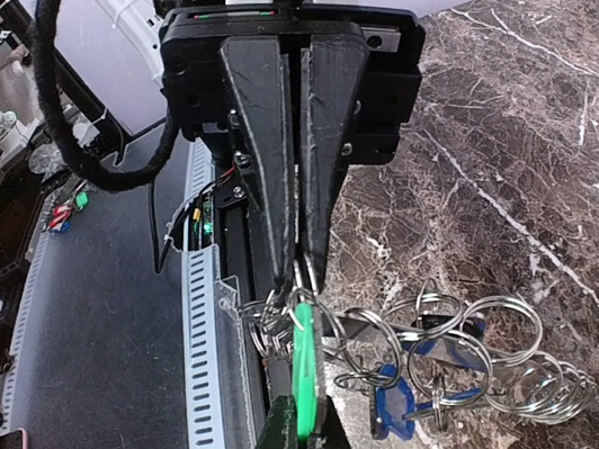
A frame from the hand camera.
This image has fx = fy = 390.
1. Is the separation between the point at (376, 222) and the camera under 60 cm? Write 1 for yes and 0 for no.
1
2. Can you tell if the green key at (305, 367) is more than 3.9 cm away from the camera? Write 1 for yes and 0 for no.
1
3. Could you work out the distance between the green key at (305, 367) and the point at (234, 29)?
10.5 cm
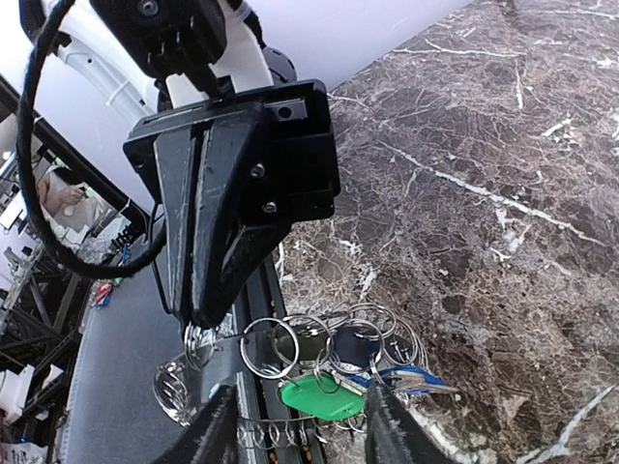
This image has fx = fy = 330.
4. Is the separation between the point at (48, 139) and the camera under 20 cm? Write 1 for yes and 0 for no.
0
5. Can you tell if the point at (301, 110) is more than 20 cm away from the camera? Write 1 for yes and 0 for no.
0
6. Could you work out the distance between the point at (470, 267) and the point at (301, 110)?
16.9 cm
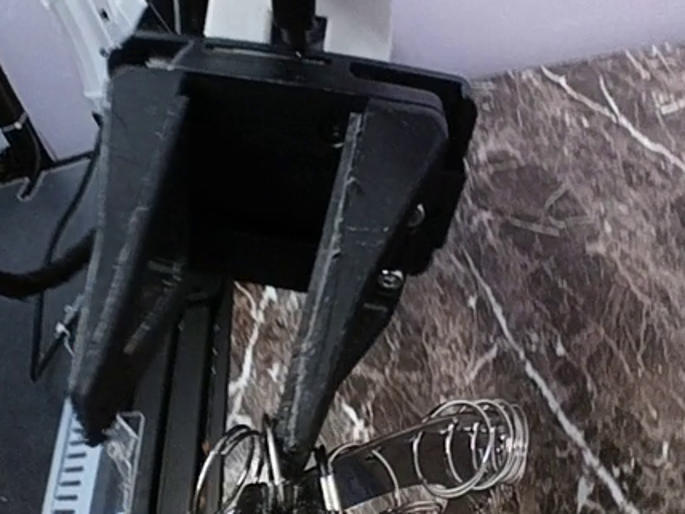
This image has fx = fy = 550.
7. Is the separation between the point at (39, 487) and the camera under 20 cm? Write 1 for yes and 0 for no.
0
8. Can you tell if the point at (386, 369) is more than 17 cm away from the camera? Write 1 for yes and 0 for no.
1
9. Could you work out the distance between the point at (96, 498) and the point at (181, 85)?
29.1 cm
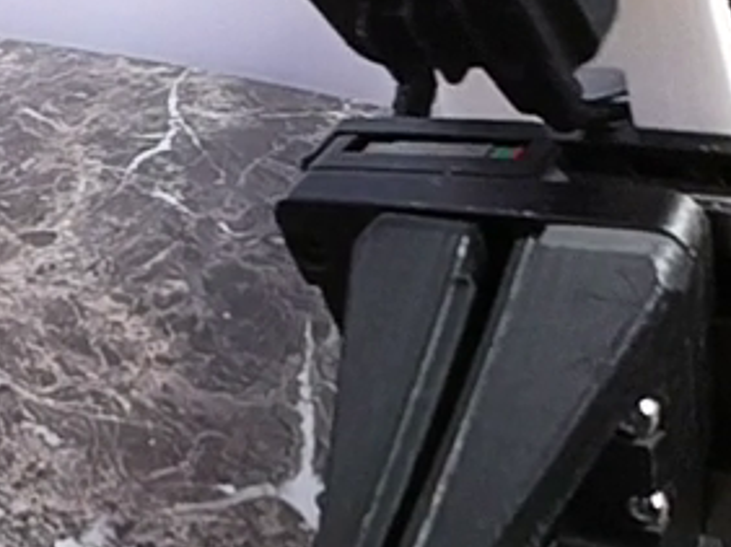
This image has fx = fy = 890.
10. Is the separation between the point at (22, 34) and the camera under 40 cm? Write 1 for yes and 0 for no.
0
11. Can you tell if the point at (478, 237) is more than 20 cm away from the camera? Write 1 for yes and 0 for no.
0
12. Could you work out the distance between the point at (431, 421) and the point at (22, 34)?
68.9 cm
